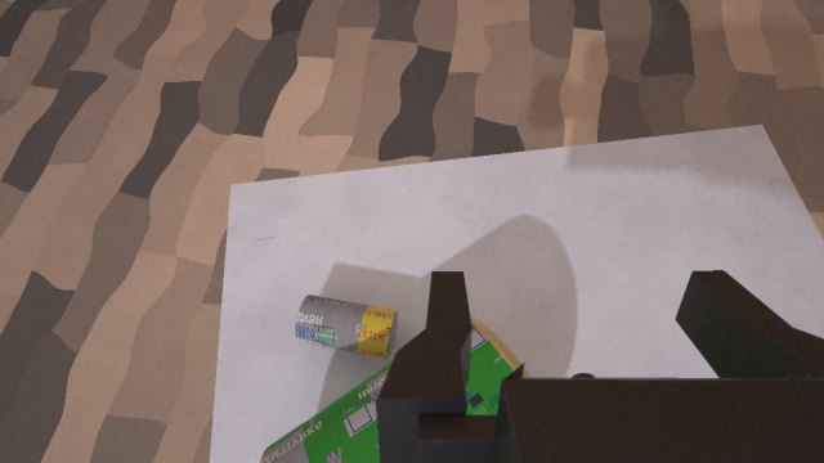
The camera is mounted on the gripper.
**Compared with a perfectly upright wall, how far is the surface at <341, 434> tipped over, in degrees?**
56

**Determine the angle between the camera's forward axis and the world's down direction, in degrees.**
24

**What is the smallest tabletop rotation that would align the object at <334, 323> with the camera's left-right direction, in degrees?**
11

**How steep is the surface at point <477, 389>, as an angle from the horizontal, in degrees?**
9

